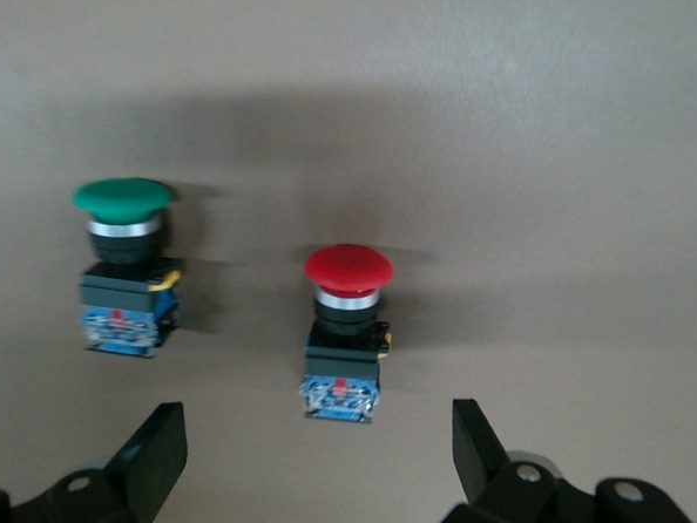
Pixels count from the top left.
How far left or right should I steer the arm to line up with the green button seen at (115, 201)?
From here, 4 inches to the left.

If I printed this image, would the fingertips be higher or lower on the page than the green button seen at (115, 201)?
In the image, the fingertips appear lower than the green button seen at (115, 201).

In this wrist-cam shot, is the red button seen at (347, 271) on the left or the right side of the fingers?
I'm going with right.

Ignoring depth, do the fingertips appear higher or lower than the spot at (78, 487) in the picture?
In the picture, the fingertips appear higher than the spot at (78, 487).

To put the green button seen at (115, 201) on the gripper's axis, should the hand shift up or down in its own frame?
Shift up.

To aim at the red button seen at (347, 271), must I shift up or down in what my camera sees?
Up, as the camera sees it.

